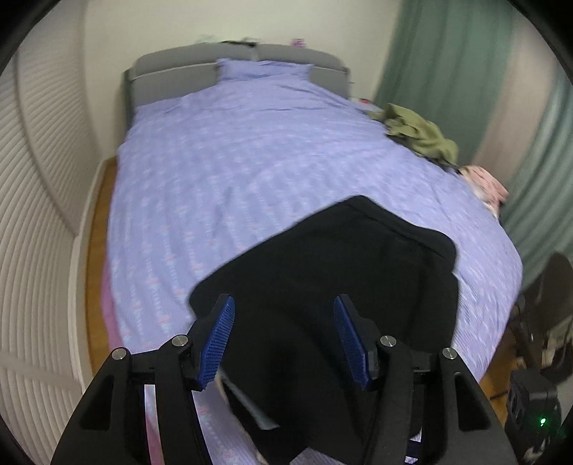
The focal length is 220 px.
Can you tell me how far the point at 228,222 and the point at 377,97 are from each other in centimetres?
263.9

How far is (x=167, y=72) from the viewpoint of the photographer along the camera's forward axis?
97.9 cm

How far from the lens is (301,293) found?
20.2 centimetres

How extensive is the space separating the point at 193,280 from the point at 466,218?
1.079 m

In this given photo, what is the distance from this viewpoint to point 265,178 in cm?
61.8

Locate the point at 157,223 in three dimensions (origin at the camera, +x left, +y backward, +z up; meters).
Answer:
(0.308, -0.475, 0.049)

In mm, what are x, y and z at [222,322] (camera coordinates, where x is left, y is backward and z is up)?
(28, -92, -35)

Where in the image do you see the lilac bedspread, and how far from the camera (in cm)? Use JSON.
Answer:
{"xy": [251, 161], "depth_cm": 67.4}

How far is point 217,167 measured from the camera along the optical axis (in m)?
0.635

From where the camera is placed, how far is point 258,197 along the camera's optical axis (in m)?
0.564

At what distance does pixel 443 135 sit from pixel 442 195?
4.489 feet

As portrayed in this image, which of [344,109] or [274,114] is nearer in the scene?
[274,114]

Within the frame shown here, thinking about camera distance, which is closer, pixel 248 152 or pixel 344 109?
pixel 248 152

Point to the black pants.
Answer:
[333, 286]

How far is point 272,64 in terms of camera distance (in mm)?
1221

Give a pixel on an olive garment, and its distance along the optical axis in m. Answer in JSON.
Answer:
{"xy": [419, 134], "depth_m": 0.989}

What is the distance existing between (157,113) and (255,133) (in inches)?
28.09

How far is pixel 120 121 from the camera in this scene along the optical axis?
1.239 meters

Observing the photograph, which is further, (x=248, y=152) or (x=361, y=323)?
(x=248, y=152)

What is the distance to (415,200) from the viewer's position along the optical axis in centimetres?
70.6
